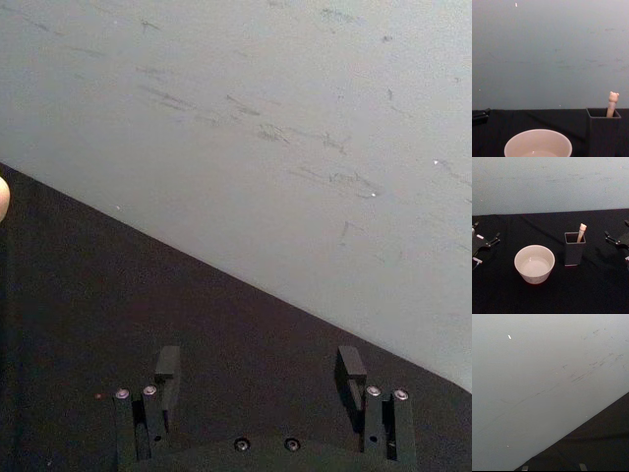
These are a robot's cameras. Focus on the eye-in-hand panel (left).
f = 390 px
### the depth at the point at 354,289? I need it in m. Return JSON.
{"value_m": 0.426}

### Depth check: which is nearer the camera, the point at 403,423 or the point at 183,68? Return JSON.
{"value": "point at 403,423"}

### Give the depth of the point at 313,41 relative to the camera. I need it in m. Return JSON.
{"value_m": 0.350}

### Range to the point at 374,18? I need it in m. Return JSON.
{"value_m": 0.329}

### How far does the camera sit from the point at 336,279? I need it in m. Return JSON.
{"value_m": 0.428}

